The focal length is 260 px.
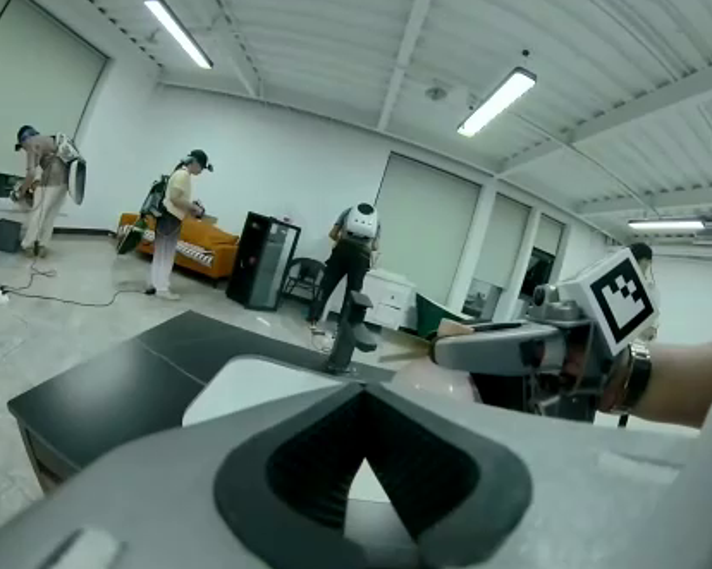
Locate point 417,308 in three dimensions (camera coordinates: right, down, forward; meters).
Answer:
(0.804, 0.326, 3.388)

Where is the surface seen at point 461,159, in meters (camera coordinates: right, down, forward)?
(1.456, -1.699, 3.145)

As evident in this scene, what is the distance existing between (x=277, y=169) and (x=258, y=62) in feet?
4.65

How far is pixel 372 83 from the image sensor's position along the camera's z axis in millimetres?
2356

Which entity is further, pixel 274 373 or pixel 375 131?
pixel 375 131

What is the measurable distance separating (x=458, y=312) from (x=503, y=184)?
208.8 cm

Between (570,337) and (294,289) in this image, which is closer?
(570,337)

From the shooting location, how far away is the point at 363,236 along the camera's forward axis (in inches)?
107.36

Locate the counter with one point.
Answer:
(109, 391)

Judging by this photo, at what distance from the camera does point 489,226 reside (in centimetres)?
367.2

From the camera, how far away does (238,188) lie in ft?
10.88

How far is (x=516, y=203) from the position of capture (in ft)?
11.84

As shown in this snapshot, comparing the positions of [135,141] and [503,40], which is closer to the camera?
[503,40]

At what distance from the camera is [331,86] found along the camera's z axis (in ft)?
8.62

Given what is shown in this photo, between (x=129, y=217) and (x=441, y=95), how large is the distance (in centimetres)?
390.3

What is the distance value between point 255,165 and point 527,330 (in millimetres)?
3857

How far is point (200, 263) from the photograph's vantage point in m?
2.84

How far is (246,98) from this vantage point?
3.10 meters
